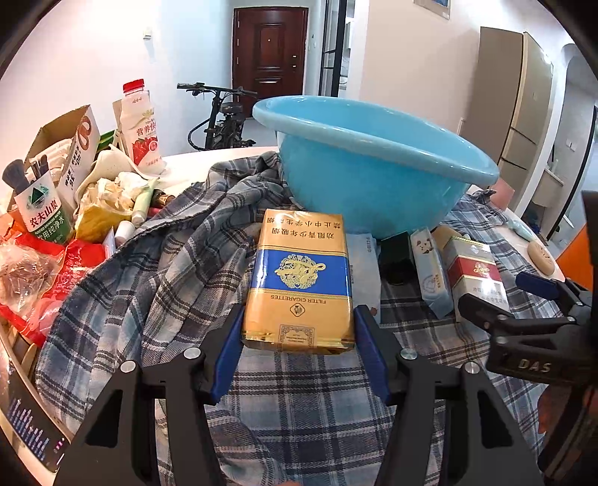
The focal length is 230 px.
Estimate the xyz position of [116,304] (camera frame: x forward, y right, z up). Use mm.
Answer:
(140, -147, -44)

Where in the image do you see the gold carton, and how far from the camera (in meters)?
[298,280], 0.117 meters

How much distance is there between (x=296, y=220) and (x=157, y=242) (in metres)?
0.141

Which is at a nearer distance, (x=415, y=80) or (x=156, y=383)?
(x=156, y=383)

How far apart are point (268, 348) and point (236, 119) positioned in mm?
1886

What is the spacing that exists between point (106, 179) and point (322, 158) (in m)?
0.313

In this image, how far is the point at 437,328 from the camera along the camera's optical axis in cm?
17.1

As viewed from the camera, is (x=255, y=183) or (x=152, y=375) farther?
(x=255, y=183)

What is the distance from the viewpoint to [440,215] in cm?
20.3

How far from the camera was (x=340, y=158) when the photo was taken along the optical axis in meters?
0.168

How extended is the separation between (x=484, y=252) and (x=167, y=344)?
0.973 feet

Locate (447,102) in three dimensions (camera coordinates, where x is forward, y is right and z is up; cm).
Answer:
(119.4, 113.8, 111.7)

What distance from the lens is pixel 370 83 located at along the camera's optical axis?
1142 mm

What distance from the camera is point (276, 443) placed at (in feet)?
0.351

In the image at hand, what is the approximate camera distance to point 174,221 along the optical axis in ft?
0.589

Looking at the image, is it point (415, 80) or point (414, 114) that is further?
point (414, 114)

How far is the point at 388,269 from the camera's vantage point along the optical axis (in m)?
0.200

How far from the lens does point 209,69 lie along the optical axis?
1740 millimetres
